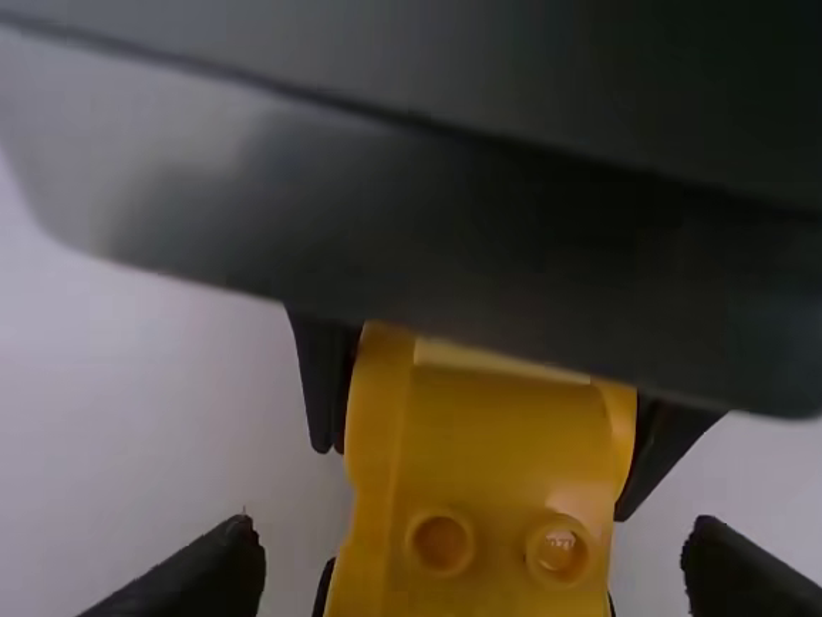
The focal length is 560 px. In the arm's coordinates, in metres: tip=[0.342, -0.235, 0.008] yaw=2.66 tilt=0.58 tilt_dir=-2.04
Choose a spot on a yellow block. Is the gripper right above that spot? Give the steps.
Yellow block: pixel (489, 472)
Where the gripper would land: (468, 548)
Offset right in the image ≈ 0.004 m
Offset up in the image ≈ 0.014 m
Image right, in the arm's axes = (cos(yaw), sin(yaw)) = (cos(2.66), sin(2.66)) = (-0.886, 0.463)
Image up, in the arm's axes = (-sin(yaw), cos(yaw)) = (-0.463, -0.886)
Move = offset right × image right + offset up × image up = 0.004 × (-0.886, 0.463) + 0.014 × (-0.463, -0.886) = (-0.010, -0.011) m
Goal = tip + move = (0.342, -0.235) + (-0.010, -0.011) = (0.332, -0.246) m
Length of the move = √((-0.010)² + (-0.011)²) = 0.015 m
Lined up (within 0.02 m)? 0.015 < 0.02, so yes
